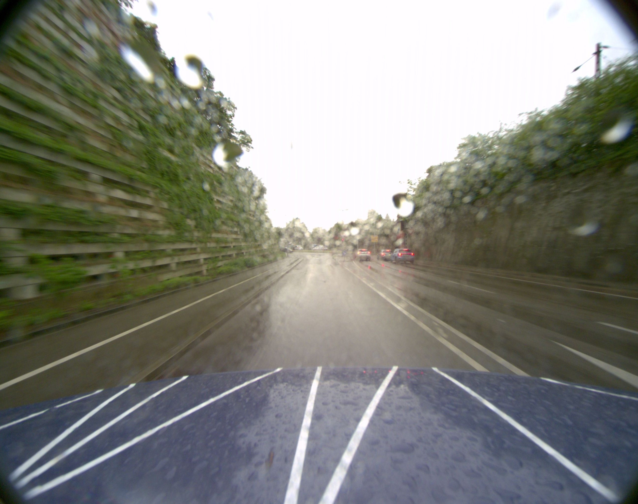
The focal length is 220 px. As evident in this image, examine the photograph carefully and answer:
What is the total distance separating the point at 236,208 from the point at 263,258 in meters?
5.20

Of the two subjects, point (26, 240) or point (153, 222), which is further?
point (153, 222)

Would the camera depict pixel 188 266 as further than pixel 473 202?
No

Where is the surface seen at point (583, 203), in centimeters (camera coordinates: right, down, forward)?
(1092, -212, 928)

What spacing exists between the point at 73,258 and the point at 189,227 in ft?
19.2

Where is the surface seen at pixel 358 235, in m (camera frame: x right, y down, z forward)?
(9.98, -4.95, 59.09)

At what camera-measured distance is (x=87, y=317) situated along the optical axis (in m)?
4.99

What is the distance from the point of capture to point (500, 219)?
14.1m

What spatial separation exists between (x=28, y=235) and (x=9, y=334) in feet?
7.82

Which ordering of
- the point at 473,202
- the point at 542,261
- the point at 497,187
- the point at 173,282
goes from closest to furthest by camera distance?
1. the point at 173,282
2. the point at 542,261
3. the point at 497,187
4. the point at 473,202

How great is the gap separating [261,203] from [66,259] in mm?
28804

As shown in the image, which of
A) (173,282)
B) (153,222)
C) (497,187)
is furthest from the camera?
(497,187)

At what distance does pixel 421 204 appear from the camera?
24.4 meters

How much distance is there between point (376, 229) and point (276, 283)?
180ft

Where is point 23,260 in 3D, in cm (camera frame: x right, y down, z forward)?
(-612, 12, 462)

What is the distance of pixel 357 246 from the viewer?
62.6 m

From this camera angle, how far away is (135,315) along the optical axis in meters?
5.59

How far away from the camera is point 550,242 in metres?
10.4

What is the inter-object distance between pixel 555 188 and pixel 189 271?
17754 millimetres

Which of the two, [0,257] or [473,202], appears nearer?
[0,257]

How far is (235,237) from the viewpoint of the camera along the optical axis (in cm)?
1734

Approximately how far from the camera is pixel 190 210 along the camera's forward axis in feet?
37.4

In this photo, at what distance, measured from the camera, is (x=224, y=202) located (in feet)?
59.0
